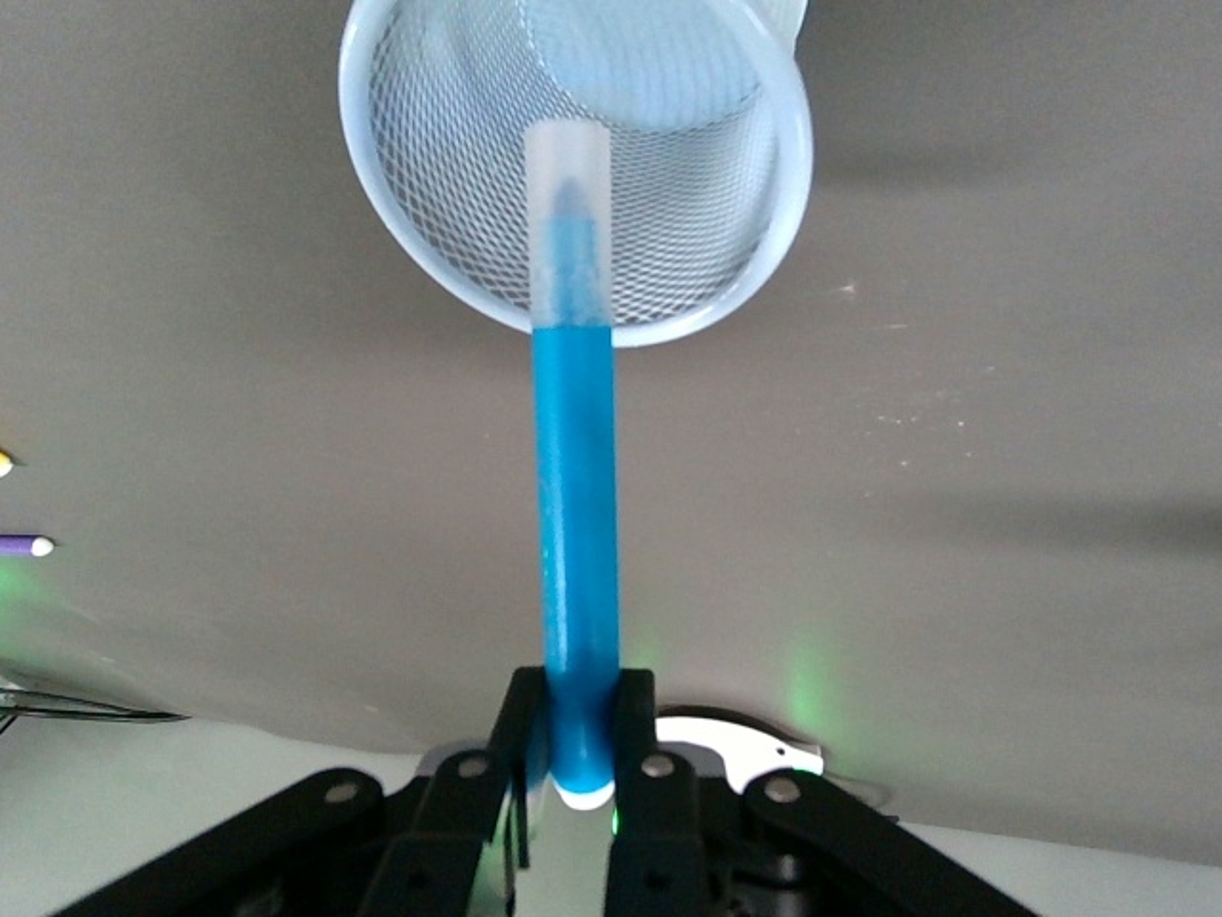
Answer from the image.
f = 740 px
> What's the blue marker's width? Tell me briefly.
Probably around 1.4cm.
> Could you tell me how long the blue marker is in the real world? Tell me briefly.
Probably 12.9cm.
> From where this photo was taken, how far away is the blue marker? Answer in a sentence.
It's 12.5cm away.
